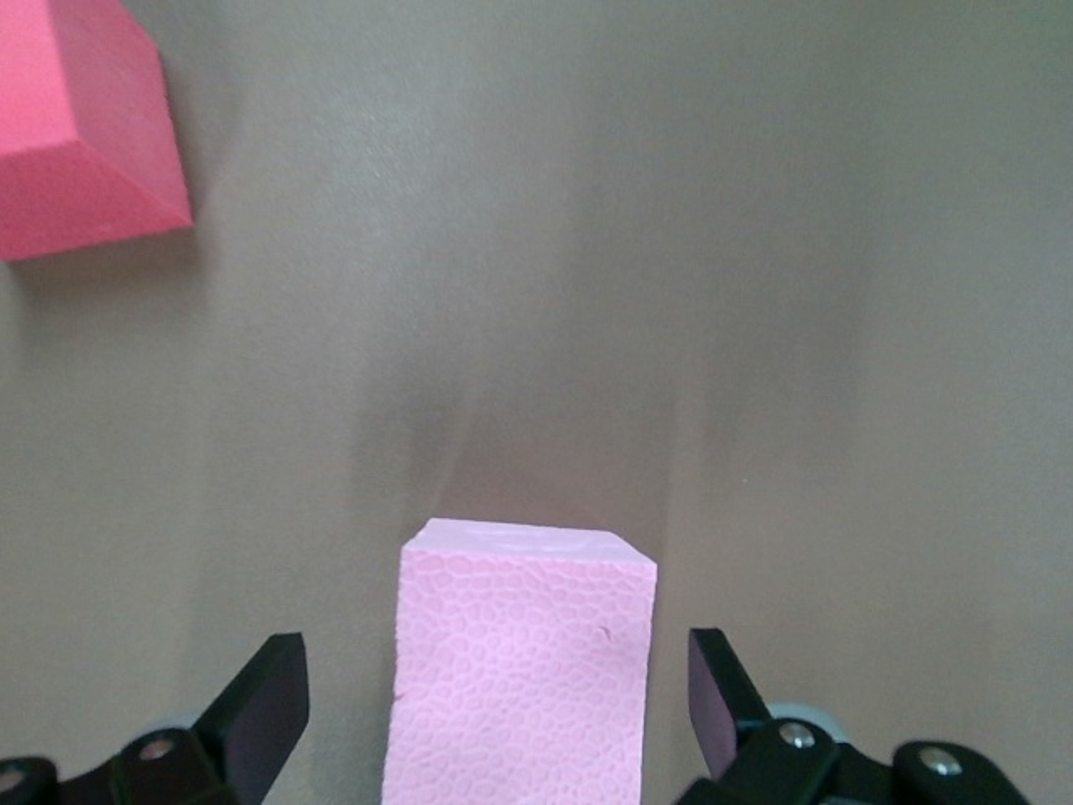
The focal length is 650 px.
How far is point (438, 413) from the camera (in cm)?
21.2
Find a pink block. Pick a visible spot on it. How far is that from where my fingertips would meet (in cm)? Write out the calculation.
Where the fingertips would meet: pixel (497, 641), depth ~ 16.4 cm
Pink block: pixel (523, 636), depth ~ 14.9 cm
Forward = object depth - fingertip depth = 14.9 - 16.4 = -1.5 cm
Right of the fingertips ~ 0.7 cm
Down from the fingertips ~ -0.7 cm
Total distance = sqrt(forward**2 + right**2 + down**2) = sqrt((-1.5)**2 + 0.7**2 + (-0.7)**2) = 1.8 cm
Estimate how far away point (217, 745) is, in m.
0.11
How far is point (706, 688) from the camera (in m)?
0.13
